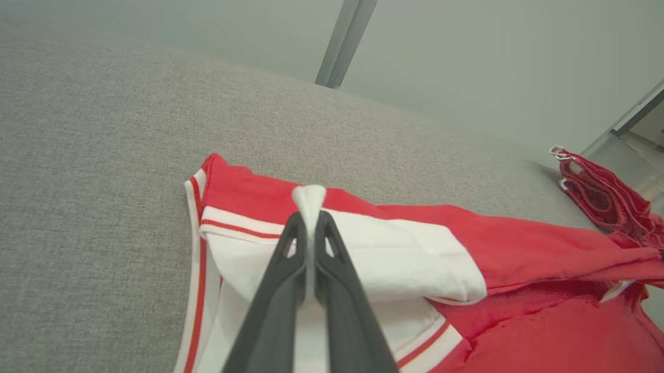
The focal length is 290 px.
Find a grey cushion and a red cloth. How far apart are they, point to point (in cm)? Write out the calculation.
Grey cushion: pixel (76, 119), depth ≈ 19.5 cm
Red cloth: pixel (612, 204), depth ≈ 35.5 cm
Offset in the image plane ≈ 55.6 cm
Depth offset = 35.5 − 19.5 = 16.0 cm
Straight-line distance = √(offset in the image plane² + depth offset²) = √(55.6² + 16.0²) = 57.9 cm
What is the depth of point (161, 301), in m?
0.141
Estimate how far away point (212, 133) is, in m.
0.230
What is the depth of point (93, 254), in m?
0.143
